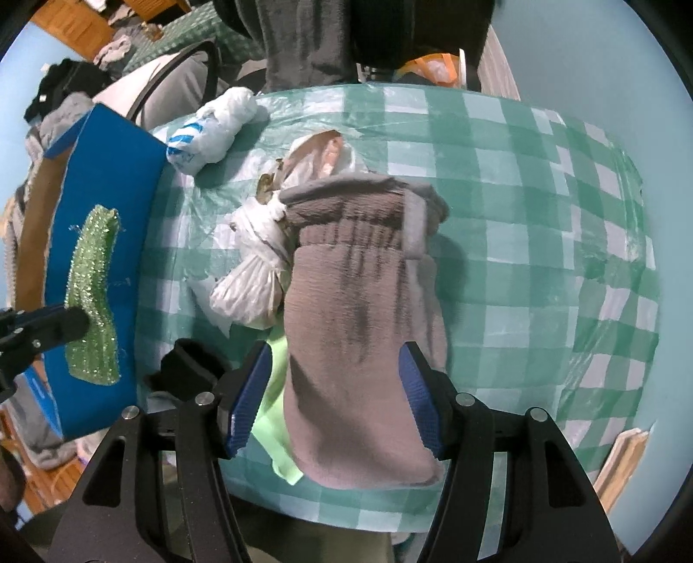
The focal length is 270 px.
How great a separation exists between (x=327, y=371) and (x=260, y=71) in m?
0.693

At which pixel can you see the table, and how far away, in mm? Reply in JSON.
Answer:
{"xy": [542, 243], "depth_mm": 153}

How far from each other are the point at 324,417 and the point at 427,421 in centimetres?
7.1

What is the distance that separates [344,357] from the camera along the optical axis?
0.128 m

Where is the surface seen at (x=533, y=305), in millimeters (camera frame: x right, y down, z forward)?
(140, 17, 151)

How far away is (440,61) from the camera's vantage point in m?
0.514

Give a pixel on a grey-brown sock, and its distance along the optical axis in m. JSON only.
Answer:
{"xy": [360, 347], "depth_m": 0.128}

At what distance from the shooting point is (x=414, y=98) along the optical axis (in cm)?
18.0

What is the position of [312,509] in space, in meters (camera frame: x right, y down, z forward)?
(-0.020, 0.200, 0.169)

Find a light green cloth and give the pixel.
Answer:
[277, 416]

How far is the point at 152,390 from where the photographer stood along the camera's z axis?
0.559ft

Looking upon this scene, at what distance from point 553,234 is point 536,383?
112mm

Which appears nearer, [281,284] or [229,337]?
[281,284]

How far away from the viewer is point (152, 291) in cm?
21.7

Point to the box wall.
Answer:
(108,182)

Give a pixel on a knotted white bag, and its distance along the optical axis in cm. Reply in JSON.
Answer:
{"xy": [260, 269], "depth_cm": 15.1}

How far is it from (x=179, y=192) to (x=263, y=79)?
0.473 meters

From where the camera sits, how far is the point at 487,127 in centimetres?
16.6

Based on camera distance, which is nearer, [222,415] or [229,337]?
[222,415]

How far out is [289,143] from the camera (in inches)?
7.82

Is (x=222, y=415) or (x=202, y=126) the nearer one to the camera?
(x=222, y=415)

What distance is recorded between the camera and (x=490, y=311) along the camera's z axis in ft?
0.521
